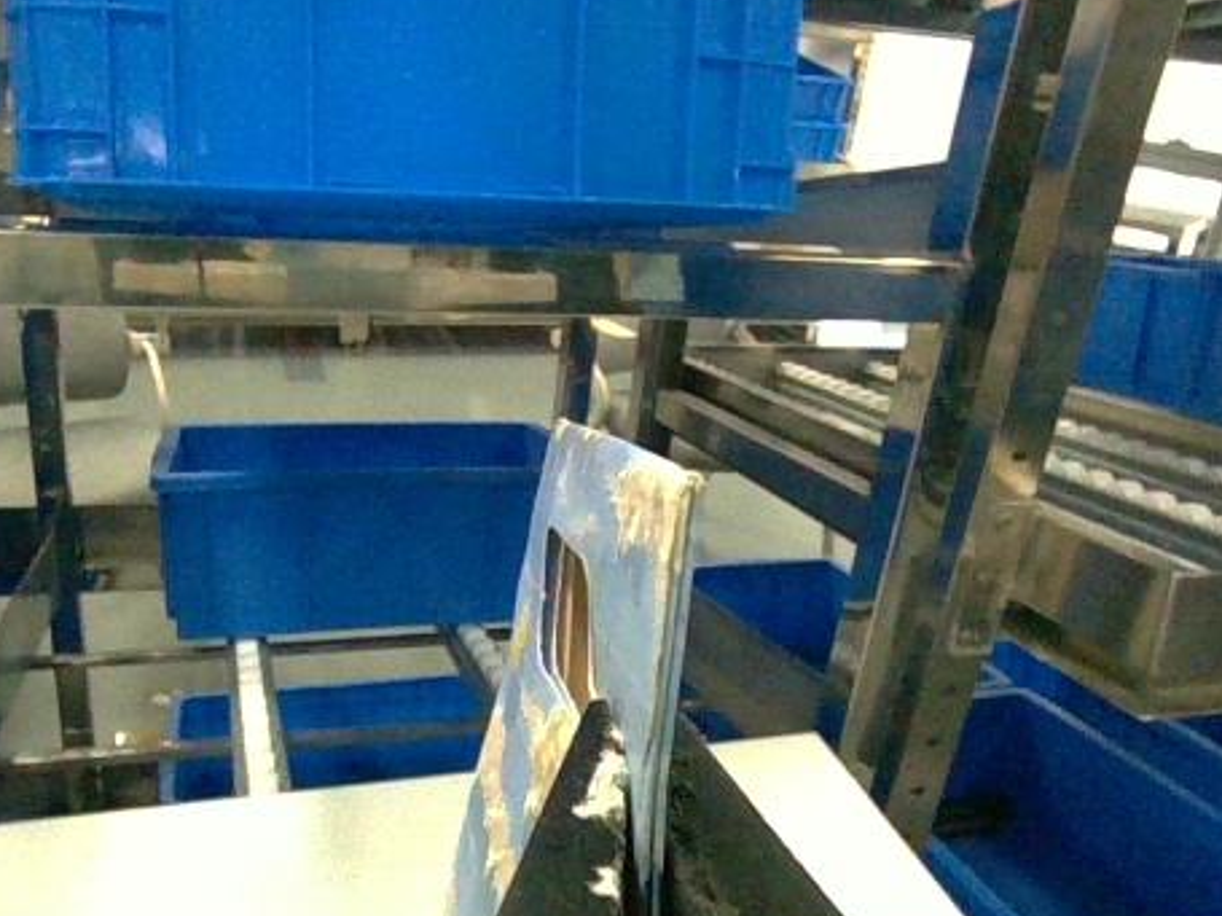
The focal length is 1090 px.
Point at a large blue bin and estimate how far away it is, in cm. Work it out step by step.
Location: (277, 36)
Edge pixels: (8, 9), (794, 86)
Apparent span = √((794 − 8)² + (86 − 9)²) = 790 px
Actual span ≈ 39.3 cm
Depth = focal length × actual span / apparent span = 1090 × 39.3 / 790 = 54.2 cm
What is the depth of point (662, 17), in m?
0.56
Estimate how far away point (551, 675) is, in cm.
13.7
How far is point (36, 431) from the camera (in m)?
1.22
